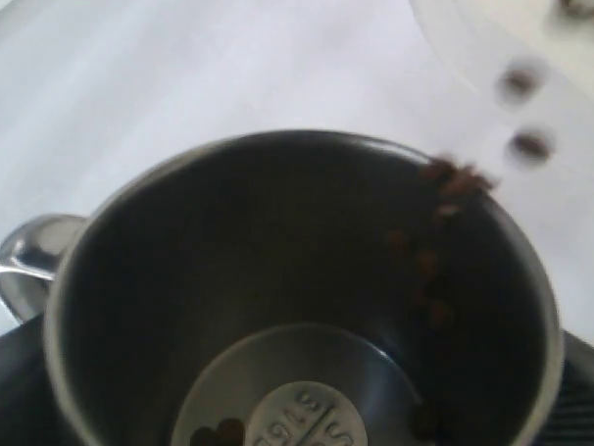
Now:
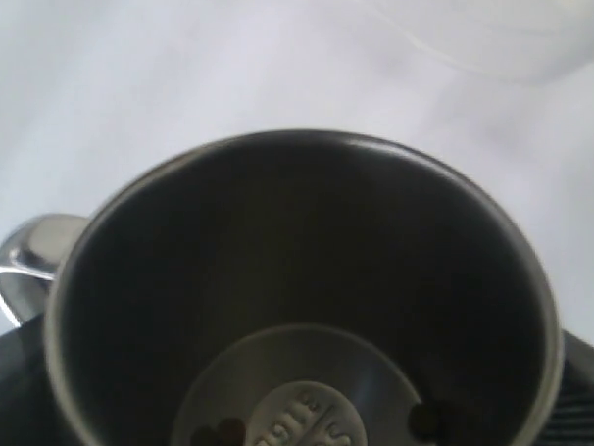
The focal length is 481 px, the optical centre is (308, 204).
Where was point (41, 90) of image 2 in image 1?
[122, 125]
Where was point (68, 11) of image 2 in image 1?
[160, 60]
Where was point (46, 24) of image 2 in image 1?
[138, 67]
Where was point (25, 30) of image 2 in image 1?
[119, 70]
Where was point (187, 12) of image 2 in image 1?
[267, 76]
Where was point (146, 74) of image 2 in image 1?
[219, 125]
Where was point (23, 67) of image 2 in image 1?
[109, 101]
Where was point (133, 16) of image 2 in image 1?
[218, 73]
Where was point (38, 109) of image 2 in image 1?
[116, 141]
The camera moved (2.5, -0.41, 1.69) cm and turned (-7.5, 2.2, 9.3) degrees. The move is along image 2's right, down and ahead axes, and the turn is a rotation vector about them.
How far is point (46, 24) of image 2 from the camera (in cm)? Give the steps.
Same point in image 1: (138, 67)
Lens distortion: small
Corrected for the turn = (138, 67) rotated by (7.5, -2.2, -9.3) degrees = (82, 27)
Disparity in x = 82 - 46 = 36 px
Pixels from centre = 82 - 308 = -226 px
Depth = (focal length * move right - pixels from centre * move ahead) / disparity = (481 * 2.5 - (-226) * 1.69) / 36 = (1202.5 - (-381.94)) / 36 = 1584.44 / 36 = 44.0 cm
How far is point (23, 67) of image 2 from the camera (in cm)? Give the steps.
Same point in image 1: (109, 101)
Lens distortion: small
Corrected for the turn = (109, 101) rotated by (7.5, -2.2, -9.3) degrees = (60, 68)
Disparity in x = 60 - 23 = 37 px
Pixels from centre = 60 - 308 = -248 px
Depth = (focal length * move right - pixels from centre * move ahead) / disparity = (481 * 2.5 - (-248) * 1.69) / 37 = (1202.5 - (-419.12)) / 37 = 1621.62 / 37 = 43.8 cm
